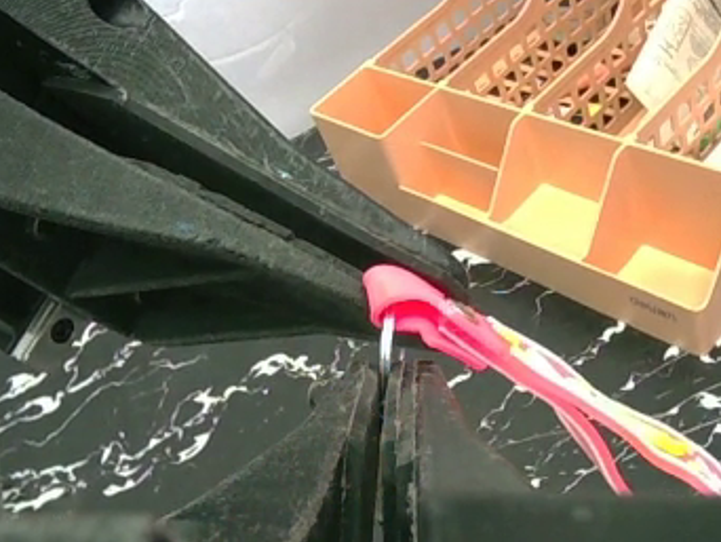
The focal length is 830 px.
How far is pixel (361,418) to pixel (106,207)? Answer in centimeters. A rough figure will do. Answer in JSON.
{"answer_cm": 6}
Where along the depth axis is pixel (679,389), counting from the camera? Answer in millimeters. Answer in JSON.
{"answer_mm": 457}
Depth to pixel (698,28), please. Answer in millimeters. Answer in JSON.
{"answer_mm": 575}
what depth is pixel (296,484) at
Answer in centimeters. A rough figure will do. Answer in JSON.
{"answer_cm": 9}
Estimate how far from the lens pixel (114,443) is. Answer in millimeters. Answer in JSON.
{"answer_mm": 588}
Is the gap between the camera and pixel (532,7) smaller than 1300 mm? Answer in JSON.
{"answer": true}
